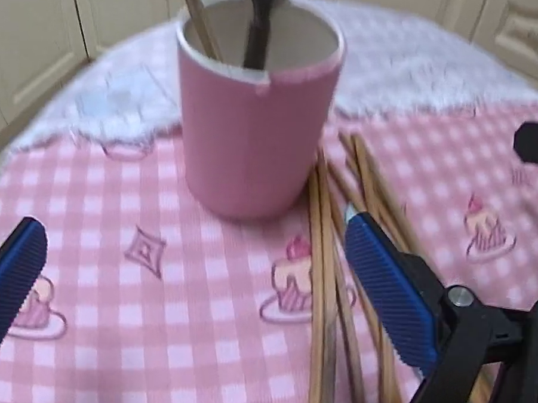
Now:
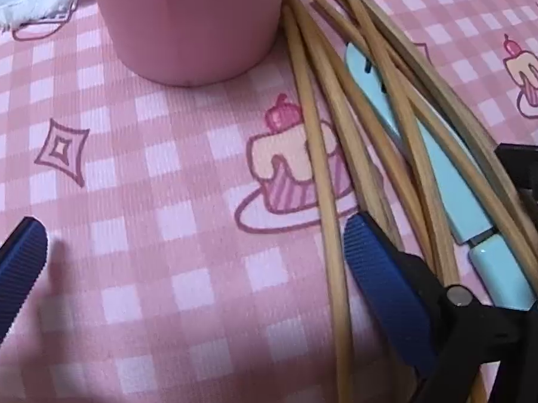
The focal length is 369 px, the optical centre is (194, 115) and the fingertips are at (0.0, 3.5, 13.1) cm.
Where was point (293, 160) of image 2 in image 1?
[300, 279]
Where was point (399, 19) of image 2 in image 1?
[392, 183]
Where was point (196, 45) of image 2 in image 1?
[251, 200]
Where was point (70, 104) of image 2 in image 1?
[152, 219]
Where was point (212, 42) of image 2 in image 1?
[261, 200]
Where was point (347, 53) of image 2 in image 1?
[346, 210]
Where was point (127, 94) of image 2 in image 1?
[195, 219]
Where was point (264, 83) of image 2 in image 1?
[288, 226]
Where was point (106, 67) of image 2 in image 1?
[180, 195]
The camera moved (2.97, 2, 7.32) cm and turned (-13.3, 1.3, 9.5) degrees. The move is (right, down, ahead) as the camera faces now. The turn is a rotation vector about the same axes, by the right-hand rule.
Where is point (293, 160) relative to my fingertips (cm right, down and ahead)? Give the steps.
In image 1: (300, 279)
Lens distortion: too large to triangulate
Depth ≈ 12.9 cm
Right of the camera = (x − centre x) × depth / focal length = (293 − 194) × 12.9 / 369 = 3.5 cm
Down from the camera = (y − centre y) × depth / focal length = (160 − 115) × 12.9 / 369 = 1.6 cm
From the fingertips = (right, down, depth) − fingertips = (3.5, 1.6, 12.9) − (0.0, 3.5, 13.1) = (3.5, -1.9, -0.2) cm
Between the fingers? no
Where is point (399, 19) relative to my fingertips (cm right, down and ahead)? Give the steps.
In image 1: (392, 183)
Lens distortion: too large to triangulate
Depth ≈ 16.1 cm
Right of the camera ≈ 10.4 cm
Down from the camera ≈ -4.9 cm
From the fingertips = (right, down, depth) − fingertips = (10.4, -4.9, 16.1) − (0.0, 3.5, 13.1) = (10.4, -8.4, 3.0) cm
Between the fingers? no
